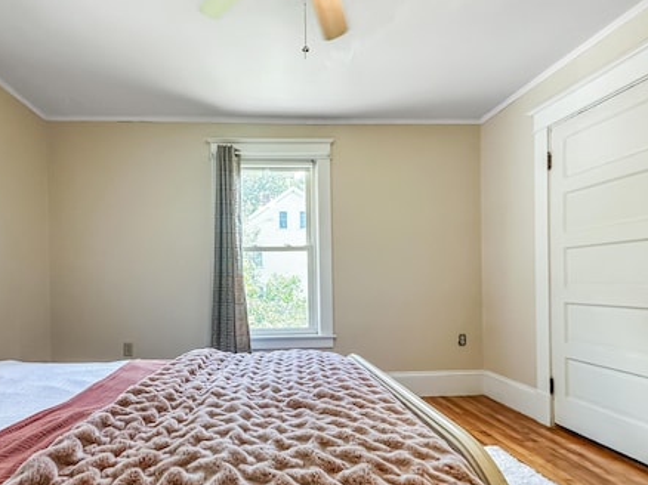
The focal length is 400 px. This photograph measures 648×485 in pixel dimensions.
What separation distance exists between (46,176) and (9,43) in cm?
115

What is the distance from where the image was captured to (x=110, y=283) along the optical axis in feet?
10.2

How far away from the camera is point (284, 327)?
344cm

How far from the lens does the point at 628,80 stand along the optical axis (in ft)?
8.24

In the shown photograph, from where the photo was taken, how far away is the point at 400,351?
354cm

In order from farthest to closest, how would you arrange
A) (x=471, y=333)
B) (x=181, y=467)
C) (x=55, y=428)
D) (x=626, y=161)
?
(x=471, y=333) > (x=626, y=161) > (x=55, y=428) > (x=181, y=467)

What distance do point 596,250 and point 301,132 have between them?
7.47 feet

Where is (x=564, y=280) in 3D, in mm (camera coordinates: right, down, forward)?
(1585, 278, 2910)

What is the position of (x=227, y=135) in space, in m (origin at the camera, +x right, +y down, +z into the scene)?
(-0.85, -0.90, 3.42)

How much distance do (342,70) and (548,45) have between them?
1228mm

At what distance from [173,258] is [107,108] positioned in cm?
129

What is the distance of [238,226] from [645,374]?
272 cm

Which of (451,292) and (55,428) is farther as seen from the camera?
(451,292)

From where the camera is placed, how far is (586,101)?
9.10 feet

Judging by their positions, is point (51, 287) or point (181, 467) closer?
point (181, 467)

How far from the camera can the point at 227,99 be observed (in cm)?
307

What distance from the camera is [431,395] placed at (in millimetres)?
3562

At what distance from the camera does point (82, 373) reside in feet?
4.97

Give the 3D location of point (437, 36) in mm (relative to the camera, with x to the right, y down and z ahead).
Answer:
(613, -1154, 2513)

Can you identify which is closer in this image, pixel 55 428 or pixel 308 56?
pixel 55 428

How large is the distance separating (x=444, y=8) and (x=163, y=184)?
230 cm

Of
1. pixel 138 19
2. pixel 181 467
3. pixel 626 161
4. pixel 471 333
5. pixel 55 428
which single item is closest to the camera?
pixel 181 467

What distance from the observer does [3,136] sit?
2.58 metres
